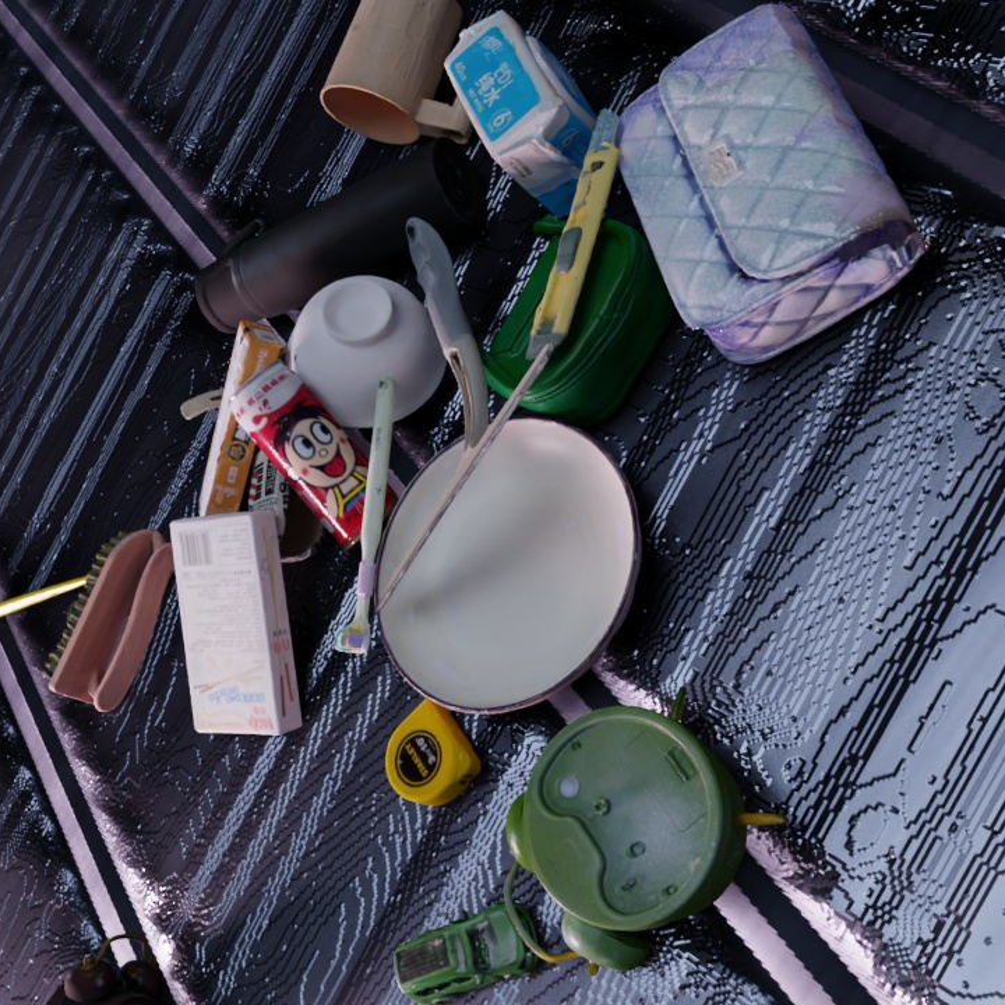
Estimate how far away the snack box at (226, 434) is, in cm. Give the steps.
Endpoints: (264, 323), (219, 513)
Actual size: about 14.7 cm
Size in pixels = sqrt((264 - 219)^2 + (513 - 323)^2) = 195 px
Focal length: about 1280 px
Distance = focal length * actual size / size in pixels = 1280 * 14.7 / 195 = 96.5 cm
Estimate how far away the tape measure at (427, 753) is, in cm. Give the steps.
Endpoints: (395, 791), (460, 726)
Actual size: about 5.8 cm
Size in pixels = sqrt((460 - 395)^2 + (791 - 726)^2) = 92 px
Distance = focal length * actual size / size in pixels = 1280 * 5.8 / 92 = 80.7 cm
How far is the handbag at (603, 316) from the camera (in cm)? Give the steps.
Endpoints: (621, 222), (543, 416)
Actual size: about 13.4 cm
Size in pixels = sqrt((621 - 543)^2 + (416 - 222)^2) = 209 px
Distance = focal length * actual size / size in pixels = 1280 * 13.4 / 209 = 82.1 cm
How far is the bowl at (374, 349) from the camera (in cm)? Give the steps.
Endpoints: (288, 358), (445, 359)
Actual size: about 11.0 cm
Size in pixels = sqrt((445 - 288)^2 + (359 - 358)^2) = 157 px
Distance = focal length * actual size / size in pixels = 1280 * 11.0 / 157 = 89.7 cm
